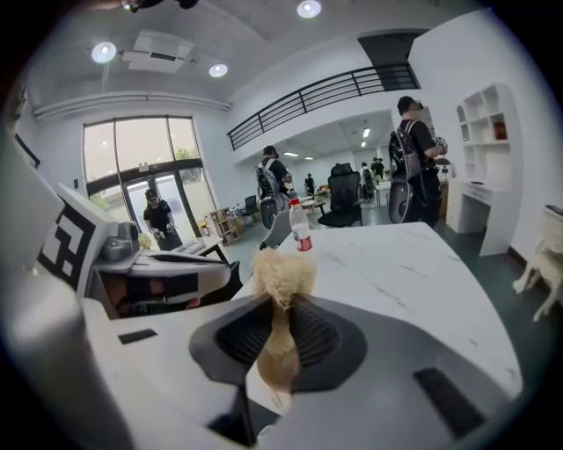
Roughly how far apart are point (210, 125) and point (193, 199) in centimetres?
268.2

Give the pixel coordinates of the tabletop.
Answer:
(413,264)

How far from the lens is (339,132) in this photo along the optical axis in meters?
3.513

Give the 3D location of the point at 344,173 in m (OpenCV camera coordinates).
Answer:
(0.893, -0.796, 1.770)

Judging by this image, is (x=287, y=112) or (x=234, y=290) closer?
(x=234, y=290)

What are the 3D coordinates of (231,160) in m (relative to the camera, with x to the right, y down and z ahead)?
(-1.901, -2.474, 4.382)

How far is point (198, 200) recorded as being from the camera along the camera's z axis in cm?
373.1

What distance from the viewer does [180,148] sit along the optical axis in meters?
3.106

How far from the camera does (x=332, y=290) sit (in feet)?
1.037

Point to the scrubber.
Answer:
(281,272)

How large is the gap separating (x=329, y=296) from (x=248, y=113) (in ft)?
17.651

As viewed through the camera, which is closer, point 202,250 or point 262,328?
point 262,328

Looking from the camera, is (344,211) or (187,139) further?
(187,139)

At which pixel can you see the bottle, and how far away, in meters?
(301, 227), 0.443 meters

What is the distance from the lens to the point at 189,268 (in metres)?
0.102

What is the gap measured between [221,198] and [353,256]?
4460 mm

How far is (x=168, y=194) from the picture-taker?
2991 mm

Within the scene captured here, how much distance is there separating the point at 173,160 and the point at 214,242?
3860 mm

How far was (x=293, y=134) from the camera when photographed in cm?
321.4

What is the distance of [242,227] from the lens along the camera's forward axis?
387.4 centimetres
